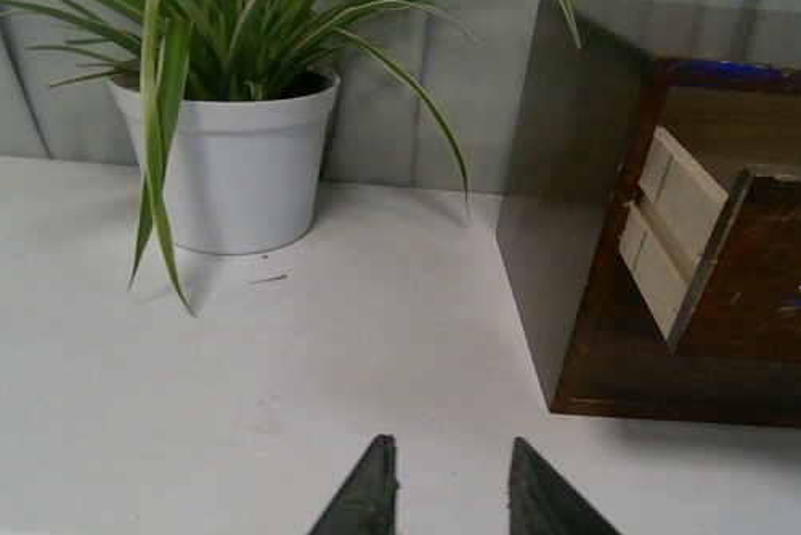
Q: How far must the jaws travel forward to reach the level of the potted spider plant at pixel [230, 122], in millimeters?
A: Approximately 414 mm
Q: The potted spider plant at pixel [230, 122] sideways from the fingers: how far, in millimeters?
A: Left 122 mm
